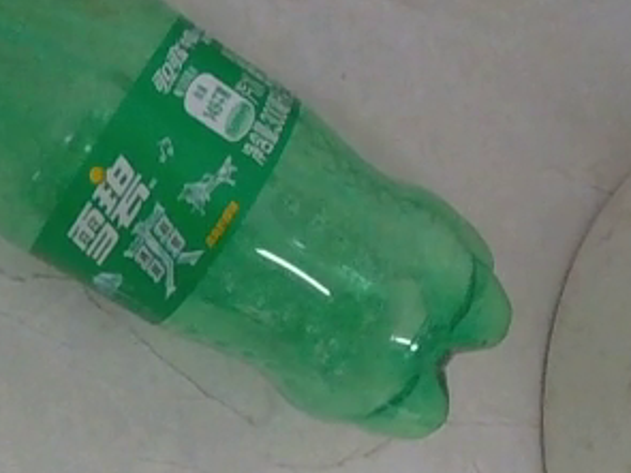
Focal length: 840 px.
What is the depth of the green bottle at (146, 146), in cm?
16.8
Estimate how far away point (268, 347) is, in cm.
18.5
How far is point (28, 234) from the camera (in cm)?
16.3
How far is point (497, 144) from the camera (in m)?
0.264
